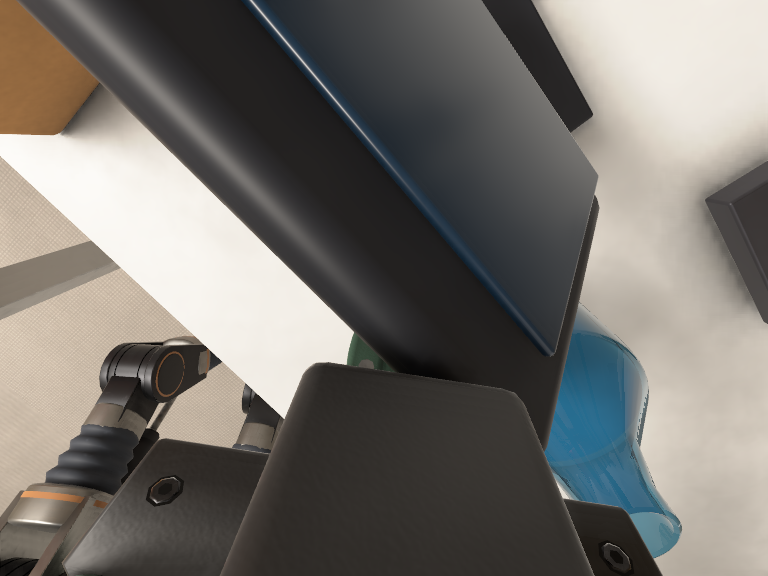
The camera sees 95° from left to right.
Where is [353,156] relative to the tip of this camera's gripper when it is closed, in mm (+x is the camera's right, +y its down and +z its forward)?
(-10, -21, -113)

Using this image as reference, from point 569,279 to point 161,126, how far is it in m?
0.081

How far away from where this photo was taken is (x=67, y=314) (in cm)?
119.9

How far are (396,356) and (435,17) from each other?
0.075 m

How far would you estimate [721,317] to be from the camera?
29.0 cm

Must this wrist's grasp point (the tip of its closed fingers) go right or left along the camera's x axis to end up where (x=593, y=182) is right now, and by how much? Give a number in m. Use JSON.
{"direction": "right", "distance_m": 0.057}

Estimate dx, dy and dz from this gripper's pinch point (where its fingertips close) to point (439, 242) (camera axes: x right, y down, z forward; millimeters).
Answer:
(4, -9, -107)

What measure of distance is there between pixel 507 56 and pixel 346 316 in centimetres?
8.8

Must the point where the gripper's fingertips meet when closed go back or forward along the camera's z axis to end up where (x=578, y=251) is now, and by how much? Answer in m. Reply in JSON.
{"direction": "back", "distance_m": 0.081}

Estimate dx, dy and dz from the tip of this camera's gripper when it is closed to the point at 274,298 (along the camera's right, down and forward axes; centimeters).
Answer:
(-10.0, 0.8, 13.8)

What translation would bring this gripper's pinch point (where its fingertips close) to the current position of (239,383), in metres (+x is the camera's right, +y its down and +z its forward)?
(-0.520, 0.339, 1.096)

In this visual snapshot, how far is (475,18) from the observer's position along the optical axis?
0.091 meters

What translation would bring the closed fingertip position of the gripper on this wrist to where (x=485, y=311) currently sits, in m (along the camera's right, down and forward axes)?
(0.012, 0.003, -0.105)

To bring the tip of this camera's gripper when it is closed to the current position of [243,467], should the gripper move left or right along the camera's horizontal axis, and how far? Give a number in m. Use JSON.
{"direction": "left", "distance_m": 0.028}

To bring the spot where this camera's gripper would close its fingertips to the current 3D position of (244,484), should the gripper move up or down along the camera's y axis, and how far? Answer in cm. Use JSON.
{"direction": "down", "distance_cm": 2.9}

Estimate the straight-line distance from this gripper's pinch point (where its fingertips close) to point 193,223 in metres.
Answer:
0.205

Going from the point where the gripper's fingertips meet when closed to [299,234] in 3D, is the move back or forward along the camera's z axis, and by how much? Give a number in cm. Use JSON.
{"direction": "back", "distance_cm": 12.0}

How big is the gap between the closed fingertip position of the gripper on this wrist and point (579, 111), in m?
0.173

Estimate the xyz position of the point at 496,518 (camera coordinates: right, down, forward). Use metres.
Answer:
(0.010, 0.021, 0.033)

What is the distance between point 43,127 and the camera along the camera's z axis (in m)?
0.245
